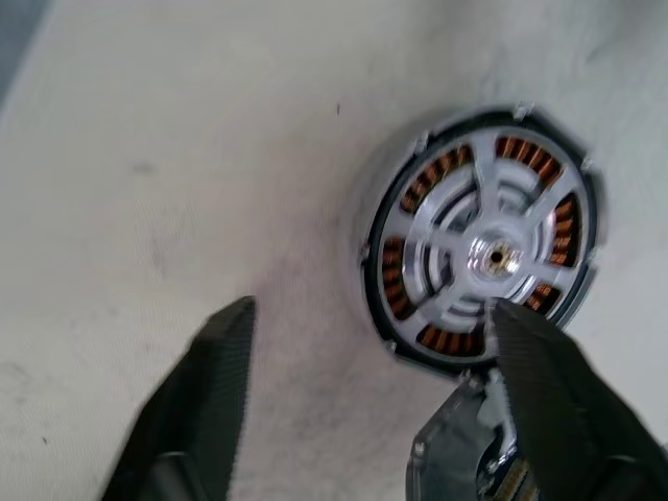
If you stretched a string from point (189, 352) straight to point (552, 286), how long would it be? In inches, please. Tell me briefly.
Taking depth into account, point (189, 352) and point (552, 286) are 4.3 inches apart.

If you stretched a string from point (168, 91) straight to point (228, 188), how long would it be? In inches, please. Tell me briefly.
Taking depth into account, point (168, 91) and point (228, 188) are 1.2 inches apart.

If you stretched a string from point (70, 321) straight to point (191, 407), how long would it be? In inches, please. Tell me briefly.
Taking depth into account, point (70, 321) and point (191, 407) are 3.0 inches apart.

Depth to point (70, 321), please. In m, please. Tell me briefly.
The depth of point (70, 321) is 0.121 metres.

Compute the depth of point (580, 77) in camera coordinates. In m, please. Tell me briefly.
In this image, the depth of point (580, 77) is roughly 0.149 metres.

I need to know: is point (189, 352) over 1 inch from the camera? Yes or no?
Yes

